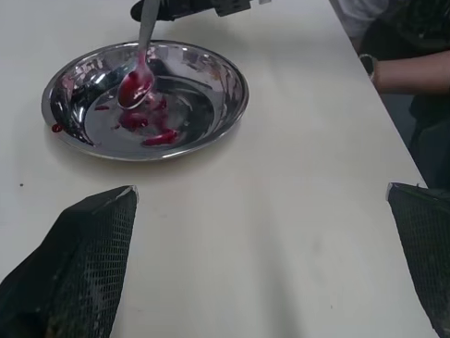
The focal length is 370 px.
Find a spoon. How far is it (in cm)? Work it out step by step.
Position in the image: (140, 69)
Opposite edges: (129, 109), (159, 4)
Apparent size = sqrt((159 - 129)**2 + (109 - 4)**2) = 109 px
True size ~ 8.8 cm
Depth = focal length * true size / apparent size = 370 * 8.8 / 109 = 29.9 cm
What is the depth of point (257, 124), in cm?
27.3
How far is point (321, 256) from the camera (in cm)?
19.5
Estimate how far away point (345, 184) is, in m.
0.234
